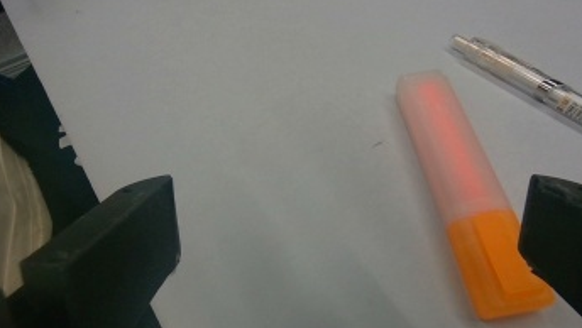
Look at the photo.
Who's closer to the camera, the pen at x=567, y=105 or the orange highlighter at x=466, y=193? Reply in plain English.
Should be the orange highlighter.
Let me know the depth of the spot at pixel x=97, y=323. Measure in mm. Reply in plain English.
It's about 66 millimetres away.
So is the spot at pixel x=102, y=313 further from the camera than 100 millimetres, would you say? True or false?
False
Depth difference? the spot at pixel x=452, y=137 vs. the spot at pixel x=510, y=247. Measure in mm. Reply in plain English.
My estimate is 31 millimetres.
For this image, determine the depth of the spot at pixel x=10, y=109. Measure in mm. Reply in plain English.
Roughly 308 millimetres from the viewpoint.
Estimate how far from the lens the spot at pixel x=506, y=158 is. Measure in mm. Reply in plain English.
It's about 166 millimetres away.
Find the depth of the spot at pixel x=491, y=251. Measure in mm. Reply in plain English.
Maybe 129 millimetres.
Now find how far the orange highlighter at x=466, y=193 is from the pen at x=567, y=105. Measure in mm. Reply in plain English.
Close to 81 millimetres.
